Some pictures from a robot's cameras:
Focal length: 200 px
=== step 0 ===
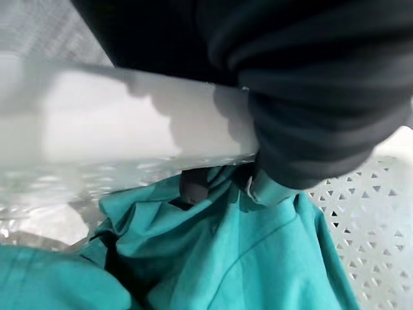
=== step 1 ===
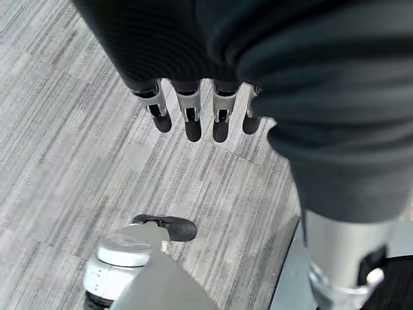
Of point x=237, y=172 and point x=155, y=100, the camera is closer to point x=155, y=100.
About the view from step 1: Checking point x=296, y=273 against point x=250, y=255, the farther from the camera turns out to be point x=250, y=255.
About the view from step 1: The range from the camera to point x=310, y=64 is four centimetres.
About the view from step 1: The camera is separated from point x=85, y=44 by sixty centimetres.
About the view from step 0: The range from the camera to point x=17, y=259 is eight centimetres.
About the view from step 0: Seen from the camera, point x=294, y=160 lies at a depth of six centimetres.
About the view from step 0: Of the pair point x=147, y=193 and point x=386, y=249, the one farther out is point x=386, y=249.
